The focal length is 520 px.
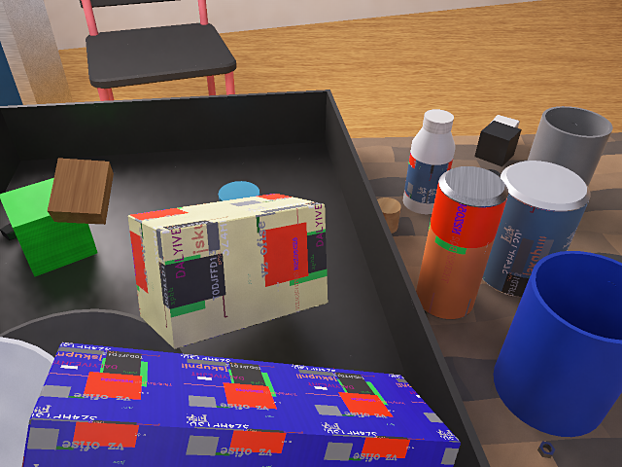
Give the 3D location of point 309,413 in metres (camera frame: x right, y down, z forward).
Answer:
(-0.001, 0.077, 0.222)

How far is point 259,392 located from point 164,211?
0.207 metres

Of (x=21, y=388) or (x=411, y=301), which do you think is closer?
(x=21, y=388)

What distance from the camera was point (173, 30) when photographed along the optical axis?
6.021 feet

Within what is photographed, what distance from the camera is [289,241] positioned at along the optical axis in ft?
1.276

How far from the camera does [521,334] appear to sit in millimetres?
371

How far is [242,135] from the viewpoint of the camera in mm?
684

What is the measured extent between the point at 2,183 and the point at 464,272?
51.9 cm

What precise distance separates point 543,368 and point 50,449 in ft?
1.005

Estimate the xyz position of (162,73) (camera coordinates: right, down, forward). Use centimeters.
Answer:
(-44.2, -47.6, 155.9)

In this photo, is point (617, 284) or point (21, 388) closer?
point (21, 388)

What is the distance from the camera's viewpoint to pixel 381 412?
0.784 ft

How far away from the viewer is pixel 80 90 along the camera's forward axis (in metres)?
2.505

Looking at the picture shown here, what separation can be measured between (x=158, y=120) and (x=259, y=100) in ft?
0.417

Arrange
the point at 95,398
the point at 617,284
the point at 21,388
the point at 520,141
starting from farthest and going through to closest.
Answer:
the point at 520,141, the point at 617,284, the point at 21,388, the point at 95,398

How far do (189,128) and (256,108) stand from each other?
3.53 inches

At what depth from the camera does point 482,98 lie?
251.2 centimetres

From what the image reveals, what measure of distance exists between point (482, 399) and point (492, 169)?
0.343 m

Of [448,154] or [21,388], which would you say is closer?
[21,388]

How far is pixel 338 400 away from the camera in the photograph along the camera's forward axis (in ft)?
0.788

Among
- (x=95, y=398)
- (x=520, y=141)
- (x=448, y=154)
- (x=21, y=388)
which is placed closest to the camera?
(x=95, y=398)

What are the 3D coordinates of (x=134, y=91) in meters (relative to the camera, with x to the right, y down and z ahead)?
(-0.845, -0.678, 2.506)

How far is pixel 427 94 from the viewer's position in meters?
2.535
